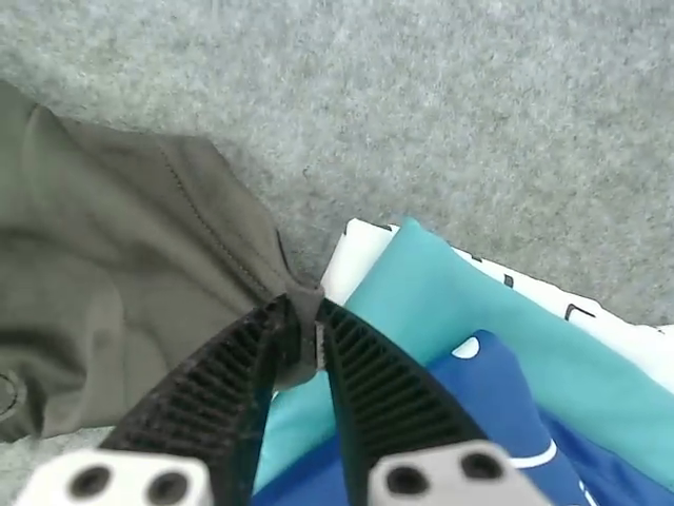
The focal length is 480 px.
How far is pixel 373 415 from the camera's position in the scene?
0.091m

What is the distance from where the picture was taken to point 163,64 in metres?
0.165

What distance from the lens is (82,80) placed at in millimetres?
163

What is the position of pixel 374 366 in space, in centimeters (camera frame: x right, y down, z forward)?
(0.9, 2.5, 10.3)

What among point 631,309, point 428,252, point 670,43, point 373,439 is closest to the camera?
point 373,439

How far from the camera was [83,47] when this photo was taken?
16.1 cm

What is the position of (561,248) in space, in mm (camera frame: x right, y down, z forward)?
(96, 0, 199)

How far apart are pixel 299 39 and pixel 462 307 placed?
0.110 m

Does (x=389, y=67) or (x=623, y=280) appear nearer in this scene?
(x=389, y=67)

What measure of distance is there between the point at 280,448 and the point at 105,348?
0.235ft

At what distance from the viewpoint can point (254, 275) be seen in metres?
0.169

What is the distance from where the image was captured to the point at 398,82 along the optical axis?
0.176m

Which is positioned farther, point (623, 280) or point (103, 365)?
point (623, 280)

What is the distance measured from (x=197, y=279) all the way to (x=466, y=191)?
0.108m

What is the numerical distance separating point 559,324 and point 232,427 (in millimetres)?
134

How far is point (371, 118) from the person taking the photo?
178 millimetres

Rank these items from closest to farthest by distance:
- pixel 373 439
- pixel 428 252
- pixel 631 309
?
pixel 373 439, pixel 428 252, pixel 631 309

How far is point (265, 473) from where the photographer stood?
0.558ft

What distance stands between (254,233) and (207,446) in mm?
93

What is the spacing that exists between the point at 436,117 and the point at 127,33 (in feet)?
0.368

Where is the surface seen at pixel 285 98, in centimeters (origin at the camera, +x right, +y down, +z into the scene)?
(-1.6, -5.4, 17.2)

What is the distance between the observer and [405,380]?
99mm

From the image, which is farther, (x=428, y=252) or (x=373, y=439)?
(x=428, y=252)
